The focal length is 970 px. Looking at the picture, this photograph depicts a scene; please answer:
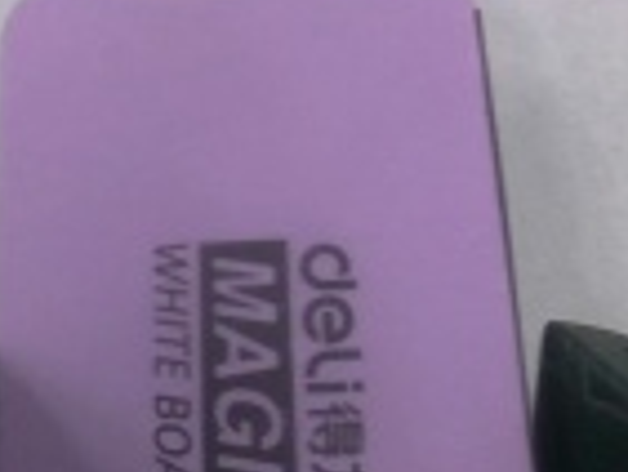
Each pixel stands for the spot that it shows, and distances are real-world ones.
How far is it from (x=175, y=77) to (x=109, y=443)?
0.033m

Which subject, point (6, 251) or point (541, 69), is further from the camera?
point (541, 69)

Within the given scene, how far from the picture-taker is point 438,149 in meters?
0.084

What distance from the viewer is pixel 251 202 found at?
82mm

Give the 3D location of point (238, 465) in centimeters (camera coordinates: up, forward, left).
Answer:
(-1.8, 7.4, 0.6)

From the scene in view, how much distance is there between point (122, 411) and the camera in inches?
2.98

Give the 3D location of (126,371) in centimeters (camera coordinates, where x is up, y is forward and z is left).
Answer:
(-1.1, 7.7, 1.5)

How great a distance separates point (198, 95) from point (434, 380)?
0.032 meters

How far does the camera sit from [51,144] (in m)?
0.085

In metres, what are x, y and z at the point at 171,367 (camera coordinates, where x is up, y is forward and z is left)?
(-0.011, 0.077, 0.012)

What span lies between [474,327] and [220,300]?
2.0 centimetres

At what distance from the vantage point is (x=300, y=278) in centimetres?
7.9

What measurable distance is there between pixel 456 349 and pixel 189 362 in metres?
0.021

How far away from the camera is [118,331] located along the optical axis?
7.8cm

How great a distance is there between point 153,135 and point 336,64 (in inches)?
0.67

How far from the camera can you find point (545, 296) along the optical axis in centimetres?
12.2

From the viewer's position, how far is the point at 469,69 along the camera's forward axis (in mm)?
87

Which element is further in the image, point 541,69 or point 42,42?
point 541,69

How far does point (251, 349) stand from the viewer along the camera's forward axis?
0.252 feet
